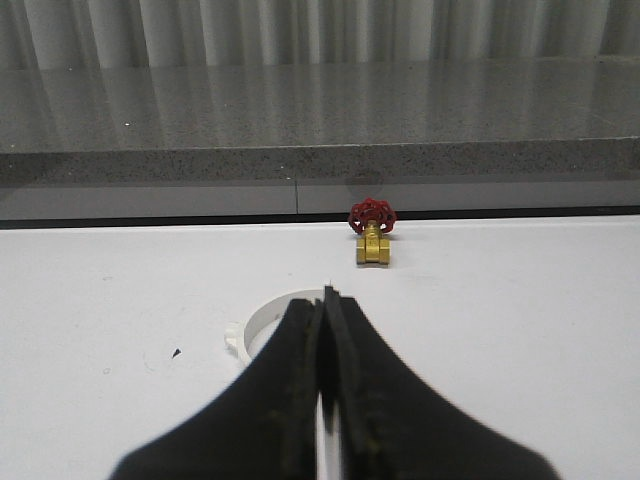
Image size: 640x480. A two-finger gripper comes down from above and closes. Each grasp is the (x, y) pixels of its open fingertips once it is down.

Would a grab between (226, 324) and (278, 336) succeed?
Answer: Yes

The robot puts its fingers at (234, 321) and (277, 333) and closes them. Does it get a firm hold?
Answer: Yes

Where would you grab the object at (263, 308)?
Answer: [[234, 328], [268, 334]]

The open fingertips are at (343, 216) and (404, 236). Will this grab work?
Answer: No

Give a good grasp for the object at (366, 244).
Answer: [[350, 245], [392, 249]]

